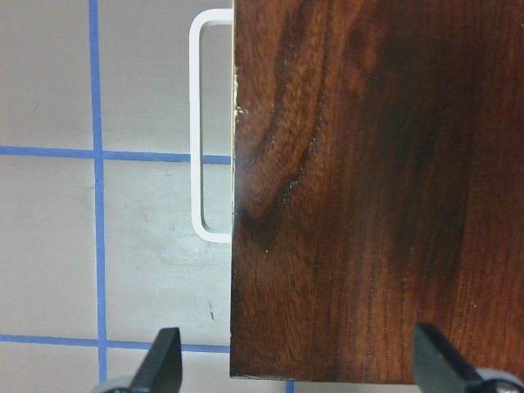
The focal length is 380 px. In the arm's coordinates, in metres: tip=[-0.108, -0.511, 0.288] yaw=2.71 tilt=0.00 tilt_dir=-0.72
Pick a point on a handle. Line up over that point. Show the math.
Handle: at (221, 15)
Spot straight below the gripper: (284, 273)
Gap right in the image ≈ -0.039 m
Gap up in the image ≈ 0.171 m
Image right, in the arm's axes = (cos(yaw), sin(yaw)) = (cos(2.71), sin(2.71)) = (-0.908, 0.418)
Image up, in the arm's axes = (-sin(yaw), cos(yaw)) = (-0.418, -0.908)
Move = gap right × image right + gap up × image up = -0.039 × (-0.908, 0.418) + 0.171 × (-0.418, -0.908) = (-0.036, -0.172) m
Goal = tip + move = (-0.108, -0.511) + (-0.036, -0.172) = (-0.144, -0.683) m
Distance to move = √((-0.036)² + (-0.172)²) = 0.176 m
Lined up already (within 0.02 m)? 0.176 ≥ 0.02, so no
